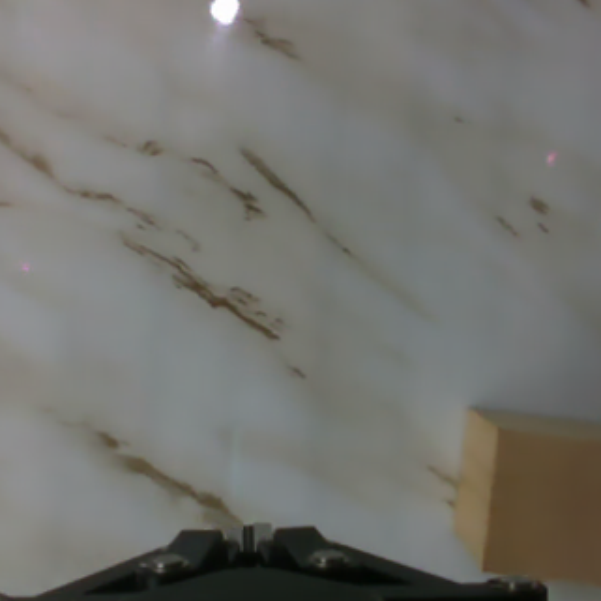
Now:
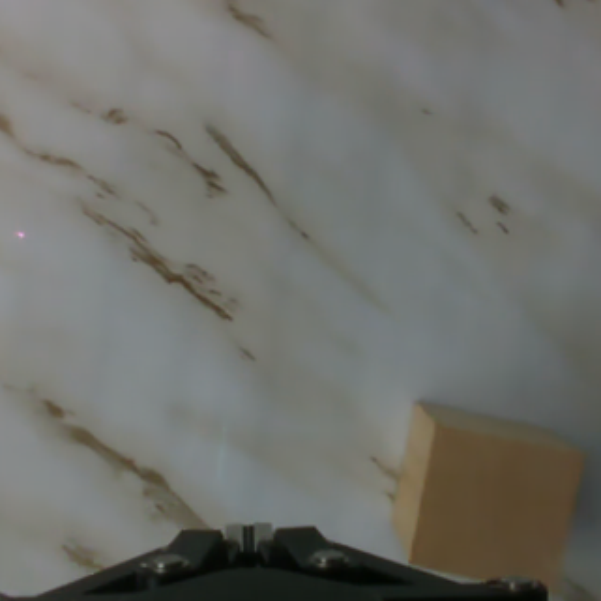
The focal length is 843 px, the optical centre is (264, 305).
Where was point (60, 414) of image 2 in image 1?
[115, 445]
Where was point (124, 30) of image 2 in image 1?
[153, 62]
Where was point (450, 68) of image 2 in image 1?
[477, 76]
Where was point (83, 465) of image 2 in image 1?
[141, 495]
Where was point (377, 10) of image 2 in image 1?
[400, 24]
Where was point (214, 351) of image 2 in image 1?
[263, 371]
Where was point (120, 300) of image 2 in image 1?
[167, 328]
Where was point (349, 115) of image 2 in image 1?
[380, 129]
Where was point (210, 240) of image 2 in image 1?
[252, 262]
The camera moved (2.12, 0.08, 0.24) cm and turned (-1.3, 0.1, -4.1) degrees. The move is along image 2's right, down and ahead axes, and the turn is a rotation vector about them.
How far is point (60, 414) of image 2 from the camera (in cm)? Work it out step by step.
Same point in image 1: (115, 445)
Lens distortion: small
Without the rotation = (115, 445) rotated by (1.3, -0.1, 4.1) degrees = (105, 414)
Parallax in x = 105 - 60 = 45 px
Pixels from centre = 105 - 264 = -159 px
Depth = (focal length * move right - pixels from centre * move ahead) / parallax = (843 * 2.12 - (-159) * 0.24) / 45 = (1787.16 - (-38.16)) / 45 = 1825.32 / 45 = 40.6 cm
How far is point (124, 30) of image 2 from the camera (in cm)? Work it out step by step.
Same point in image 1: (153, 62)
Lens distortion: small
Without the rotation = (153, 62) rotated by (1.3, -0.1, 4.1) degrees = (169, 34)
Parallax in x = 169 - 124 = 45 px
Pixels from centre = 169 - 264 = -95 px
Depth = (focal length * move right - pixels from centre * move ahead) / parallax = (843 * 2.12 - (-95) * 0.24) / 45 = (1787.16 - (-22.8)) / 45 = 1809.96 / 45 = 40.2 cm
